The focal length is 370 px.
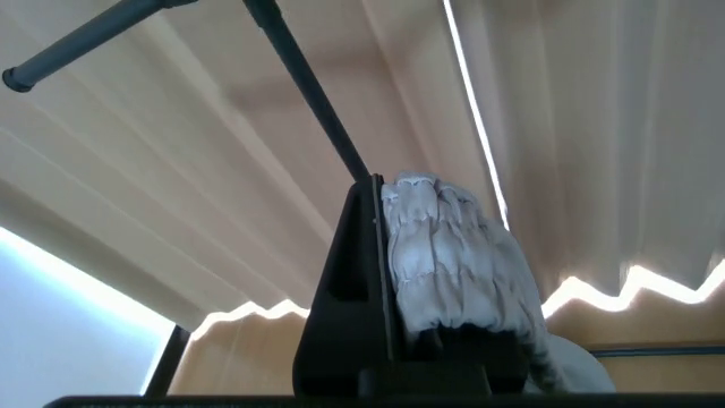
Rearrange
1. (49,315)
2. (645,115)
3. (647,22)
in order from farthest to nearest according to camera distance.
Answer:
1. (49,315)
2. (645,115)
3. (647,22)

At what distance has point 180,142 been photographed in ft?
2.778

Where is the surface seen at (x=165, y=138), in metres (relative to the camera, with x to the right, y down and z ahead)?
(-0.442, -0.153, 0.841)

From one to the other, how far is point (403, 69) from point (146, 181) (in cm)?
73.2

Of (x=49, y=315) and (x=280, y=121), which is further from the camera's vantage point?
(x=49, y=315)

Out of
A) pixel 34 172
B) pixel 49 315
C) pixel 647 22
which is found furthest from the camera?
pixel 49 315

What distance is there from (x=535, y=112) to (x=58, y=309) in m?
1.591

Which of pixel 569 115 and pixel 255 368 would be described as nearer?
pixel 569 115

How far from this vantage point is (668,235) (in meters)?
0.882

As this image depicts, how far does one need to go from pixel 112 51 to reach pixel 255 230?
55.6cm

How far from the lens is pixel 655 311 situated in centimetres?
100.9

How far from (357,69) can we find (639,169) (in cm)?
60.8

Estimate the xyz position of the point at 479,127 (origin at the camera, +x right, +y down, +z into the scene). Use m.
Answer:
(0.224, -0.148, 0.698)

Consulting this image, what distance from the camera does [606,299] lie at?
1.070m

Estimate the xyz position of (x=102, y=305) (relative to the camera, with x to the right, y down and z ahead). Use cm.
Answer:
(-98.9, 38.0, 141.6)

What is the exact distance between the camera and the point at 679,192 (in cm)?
77.6

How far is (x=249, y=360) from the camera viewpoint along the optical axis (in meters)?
1.493

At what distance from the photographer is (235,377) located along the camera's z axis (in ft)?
4.853

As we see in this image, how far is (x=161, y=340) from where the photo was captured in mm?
1643

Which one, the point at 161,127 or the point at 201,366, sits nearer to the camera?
the point at 161,127

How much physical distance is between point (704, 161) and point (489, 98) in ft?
1.453

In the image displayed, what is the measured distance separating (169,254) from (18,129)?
54.8 centimetres

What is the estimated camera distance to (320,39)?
604mm
